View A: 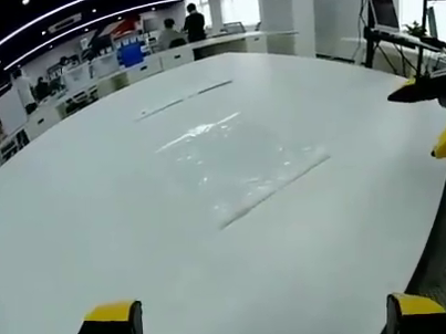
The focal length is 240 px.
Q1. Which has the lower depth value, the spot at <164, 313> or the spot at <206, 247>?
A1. The spot at <164, 313>.

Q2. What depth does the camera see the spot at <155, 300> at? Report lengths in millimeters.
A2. 168mm.

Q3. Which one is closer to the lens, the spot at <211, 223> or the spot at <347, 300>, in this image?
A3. The spot at <347, 300>.

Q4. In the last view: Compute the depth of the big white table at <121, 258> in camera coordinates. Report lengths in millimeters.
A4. 212mm.

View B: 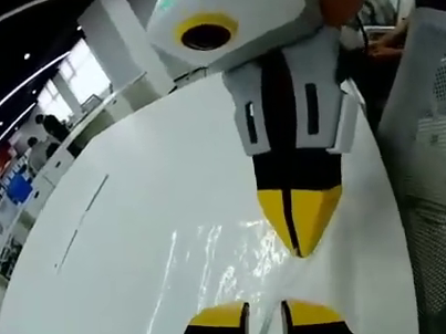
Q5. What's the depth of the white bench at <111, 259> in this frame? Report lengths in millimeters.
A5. 310mm.

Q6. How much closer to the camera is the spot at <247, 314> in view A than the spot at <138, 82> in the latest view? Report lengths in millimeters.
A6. 3466mm.

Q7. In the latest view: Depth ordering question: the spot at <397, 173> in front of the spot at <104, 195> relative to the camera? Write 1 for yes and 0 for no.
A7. 1

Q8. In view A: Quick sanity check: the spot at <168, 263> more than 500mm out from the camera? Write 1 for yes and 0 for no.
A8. 0

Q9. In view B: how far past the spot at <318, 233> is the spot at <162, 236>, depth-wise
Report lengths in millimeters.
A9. 165mm.

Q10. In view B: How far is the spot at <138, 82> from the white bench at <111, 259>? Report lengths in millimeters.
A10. 3871mm.

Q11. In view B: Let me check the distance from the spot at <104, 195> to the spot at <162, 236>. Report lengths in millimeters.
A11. 283mm.

